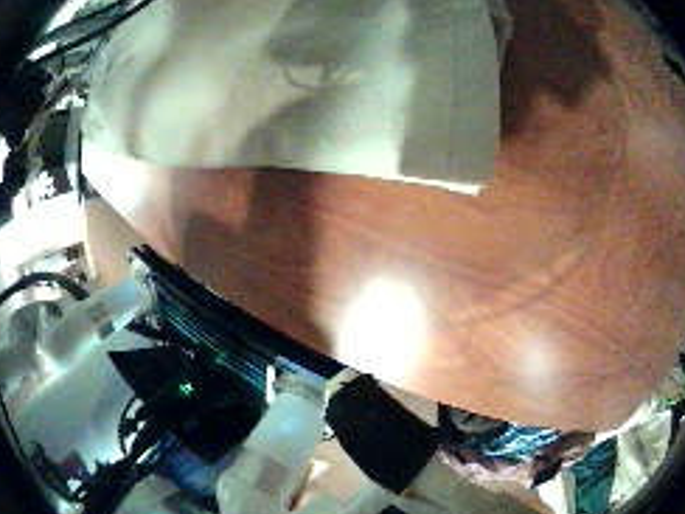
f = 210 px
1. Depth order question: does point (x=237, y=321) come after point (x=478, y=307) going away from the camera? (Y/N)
Y.
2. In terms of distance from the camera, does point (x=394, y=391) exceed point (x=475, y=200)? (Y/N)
Y.
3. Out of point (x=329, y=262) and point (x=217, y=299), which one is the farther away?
Point (x=217, y=299).
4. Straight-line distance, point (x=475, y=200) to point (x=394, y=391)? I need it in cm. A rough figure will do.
142 centimetres.
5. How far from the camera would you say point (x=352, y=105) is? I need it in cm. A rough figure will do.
9 centimetres.
